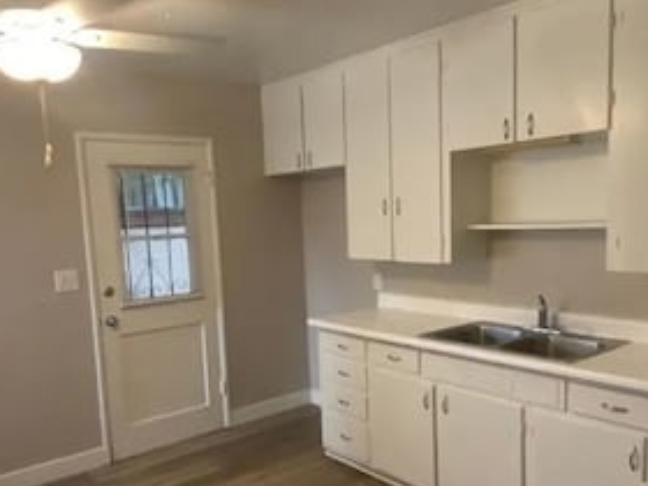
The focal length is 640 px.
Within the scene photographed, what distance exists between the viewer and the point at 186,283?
14.7 ft

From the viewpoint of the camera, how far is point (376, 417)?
358 centimetres

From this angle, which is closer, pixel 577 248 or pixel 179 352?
pixel 577 248

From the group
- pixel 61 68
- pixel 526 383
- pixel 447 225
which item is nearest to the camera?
pixel 61 68

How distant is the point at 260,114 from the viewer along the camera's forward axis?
4.75 m

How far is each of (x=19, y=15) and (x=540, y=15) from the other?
214 cm

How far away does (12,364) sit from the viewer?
3.70 m

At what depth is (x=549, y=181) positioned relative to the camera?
3.33 m

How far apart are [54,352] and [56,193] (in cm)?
96

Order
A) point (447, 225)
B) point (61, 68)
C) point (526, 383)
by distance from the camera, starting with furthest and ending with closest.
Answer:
1. point (447, 225)
2. point (526, 383)
3. point (61, 68)

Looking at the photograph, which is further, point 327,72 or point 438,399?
point 327,72

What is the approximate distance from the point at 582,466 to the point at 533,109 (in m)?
1.59

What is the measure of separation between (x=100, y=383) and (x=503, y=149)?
9.20 feet

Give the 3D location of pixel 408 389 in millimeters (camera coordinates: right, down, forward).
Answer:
(448, 792, 3385)

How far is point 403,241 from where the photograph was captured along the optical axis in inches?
146

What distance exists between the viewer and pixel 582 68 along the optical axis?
9.30ft

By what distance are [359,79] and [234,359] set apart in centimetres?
216

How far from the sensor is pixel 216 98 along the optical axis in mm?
4546

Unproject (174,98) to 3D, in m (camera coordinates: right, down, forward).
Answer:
(-0.99, -0.94, 4.35)

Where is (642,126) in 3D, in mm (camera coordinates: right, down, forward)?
(1276, -458, 2642)

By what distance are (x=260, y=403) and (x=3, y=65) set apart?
3214mm

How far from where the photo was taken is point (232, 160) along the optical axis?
182 inches
